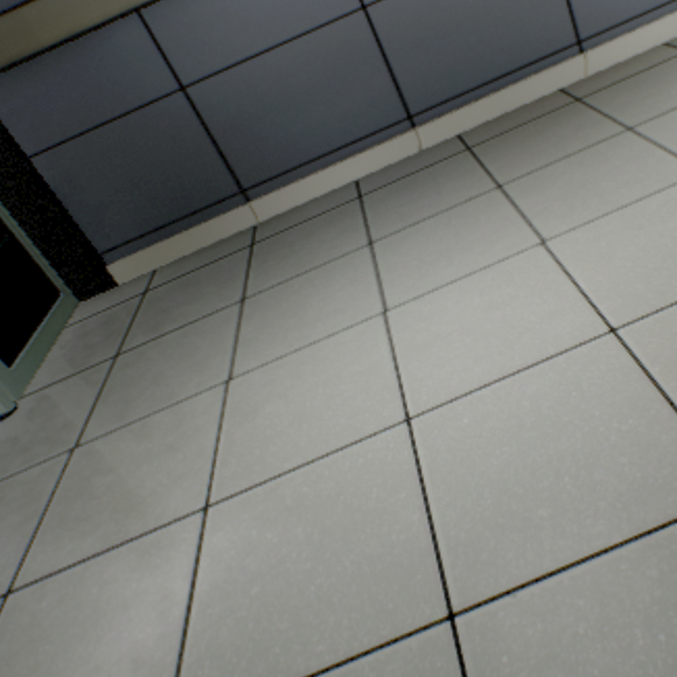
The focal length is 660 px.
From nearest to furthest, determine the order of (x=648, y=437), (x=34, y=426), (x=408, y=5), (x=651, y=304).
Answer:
(x=648, y=437)
(x=651, y=304)
(x=34, y=426)
(x=408, y=5)

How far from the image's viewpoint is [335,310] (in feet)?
6.82

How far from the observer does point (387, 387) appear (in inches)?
64.7

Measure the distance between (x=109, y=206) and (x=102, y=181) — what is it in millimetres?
113

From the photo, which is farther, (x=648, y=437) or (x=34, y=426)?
(x=34, y=426)

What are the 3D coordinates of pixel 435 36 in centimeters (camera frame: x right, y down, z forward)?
(41, -128, 269)

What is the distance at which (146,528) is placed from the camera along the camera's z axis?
1.65 metres

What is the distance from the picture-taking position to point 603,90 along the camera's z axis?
2.56m

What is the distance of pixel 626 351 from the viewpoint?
4.41 feet

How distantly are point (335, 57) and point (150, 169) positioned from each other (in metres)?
0.93

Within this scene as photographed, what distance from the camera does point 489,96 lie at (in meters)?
2.80

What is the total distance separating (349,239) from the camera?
2.47m

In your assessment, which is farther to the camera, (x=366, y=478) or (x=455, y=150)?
(x=455, y=150)

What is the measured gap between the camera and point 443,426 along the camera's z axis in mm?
1436

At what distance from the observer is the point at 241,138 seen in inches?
114

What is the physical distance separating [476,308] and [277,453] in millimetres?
621

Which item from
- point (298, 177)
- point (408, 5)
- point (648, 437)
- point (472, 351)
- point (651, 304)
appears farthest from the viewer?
point (298, 177)

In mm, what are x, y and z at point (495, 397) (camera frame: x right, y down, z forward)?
(347, 126, 1429)

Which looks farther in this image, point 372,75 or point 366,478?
point 372,75

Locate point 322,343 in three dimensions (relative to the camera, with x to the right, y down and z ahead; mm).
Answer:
(-33, 8, 1953)

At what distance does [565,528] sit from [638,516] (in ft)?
0.40

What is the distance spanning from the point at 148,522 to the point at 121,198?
5.84ft

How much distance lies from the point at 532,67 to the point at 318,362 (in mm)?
1782
